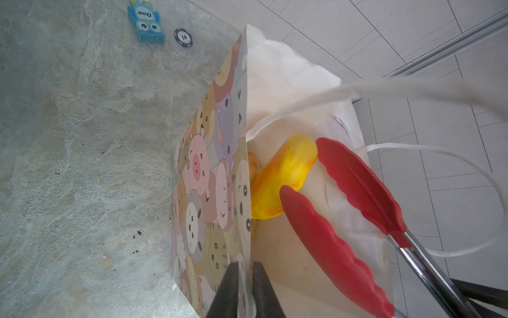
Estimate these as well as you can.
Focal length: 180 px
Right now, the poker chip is 18in from the gripper tips.
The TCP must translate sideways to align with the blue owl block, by 8in left.
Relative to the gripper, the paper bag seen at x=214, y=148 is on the left.
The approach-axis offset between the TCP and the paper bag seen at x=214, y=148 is 3in.
